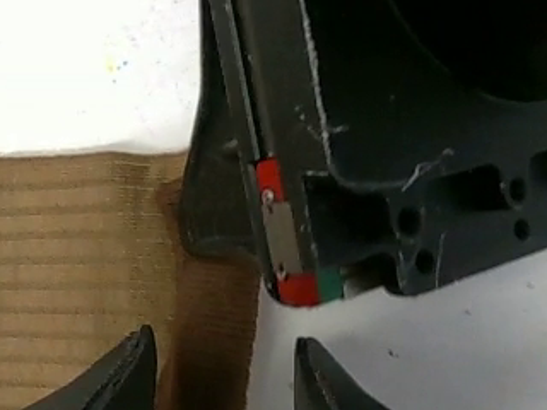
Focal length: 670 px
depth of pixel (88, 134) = 18.9cm
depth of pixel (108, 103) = 19.1cm
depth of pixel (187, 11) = 19.7cm
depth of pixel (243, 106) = 9.0cm
